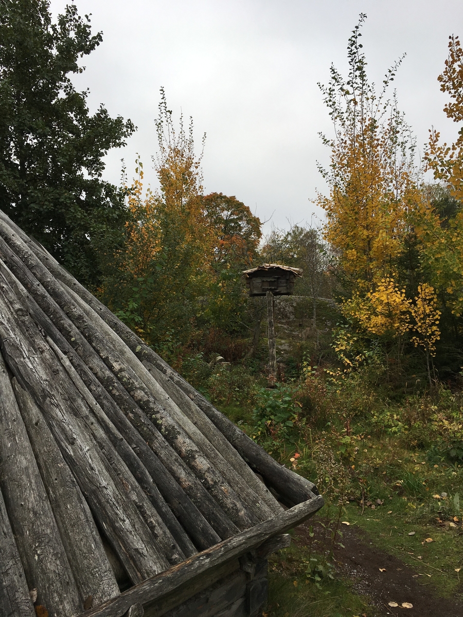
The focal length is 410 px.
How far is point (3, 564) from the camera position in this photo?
5.71 feet

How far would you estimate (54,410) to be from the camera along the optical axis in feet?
7.87

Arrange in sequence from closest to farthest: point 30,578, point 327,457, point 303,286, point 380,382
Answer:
point 30,578 < point 327,457 < point 380,382 < point 303,286

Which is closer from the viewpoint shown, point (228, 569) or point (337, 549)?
point (228, 569)

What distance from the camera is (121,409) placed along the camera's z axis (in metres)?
2.90

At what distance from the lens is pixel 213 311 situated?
42.3 ft

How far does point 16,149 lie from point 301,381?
797 cm

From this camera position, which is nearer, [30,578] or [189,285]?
[30,578]

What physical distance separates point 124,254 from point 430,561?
6415 millimetres

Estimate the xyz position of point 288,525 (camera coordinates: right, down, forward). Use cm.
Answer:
(37, 140, 267)

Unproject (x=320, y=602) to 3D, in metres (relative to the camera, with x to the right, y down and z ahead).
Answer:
(0.74, 2.44, 3.43)

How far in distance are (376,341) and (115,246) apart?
586 cm

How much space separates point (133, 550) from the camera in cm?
206

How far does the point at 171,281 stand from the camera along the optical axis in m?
7.82

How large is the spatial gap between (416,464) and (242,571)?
3.87 m

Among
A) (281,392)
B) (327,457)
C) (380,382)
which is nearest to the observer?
(327,457)

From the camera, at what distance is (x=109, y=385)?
9.83 ft

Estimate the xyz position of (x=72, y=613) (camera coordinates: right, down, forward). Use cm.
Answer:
(-68, 130, 176)

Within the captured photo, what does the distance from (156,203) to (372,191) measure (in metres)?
5.93

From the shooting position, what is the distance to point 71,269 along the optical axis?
891cm

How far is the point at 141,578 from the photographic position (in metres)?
2.00

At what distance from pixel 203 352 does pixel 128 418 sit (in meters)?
8.71

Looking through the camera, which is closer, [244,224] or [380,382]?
[380,382]
